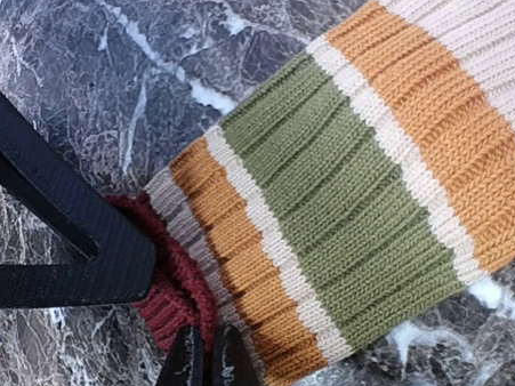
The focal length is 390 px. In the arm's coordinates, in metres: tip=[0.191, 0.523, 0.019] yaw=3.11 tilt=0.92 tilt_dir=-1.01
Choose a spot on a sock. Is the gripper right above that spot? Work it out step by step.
Sock: pixel (409, 154)
Spot straight below the gripper: (208, 342)
Offset right in the image ≈ 0.053 m
Offset up in the image ≈ 0.042 m
Image right, in the arm's axes = (cos(yaw), sin(yaw)) = (cos(3.11), sin(3.11)) = (-1.000, 0.032)
Image up, in the arm's axes = (-sin(yaw), cos(yaw)) = (-0.032, -1.000)
Move = offset right · image right + offset up · image up = 0.053 · (-1.000, 0.032) + 0.042 · (-0.032, -1.000) = (-0.054, -0.040) m
Target = tip + move = (0.191, 0.523) + (-0.054, -0.040) = (0.137, 0.483) m
Distance to move = √((-0.054)² + (-0.040)²) = 0.067 m
Lined up (within 0.02 m)? 0.067 ≥ 0.02, so no
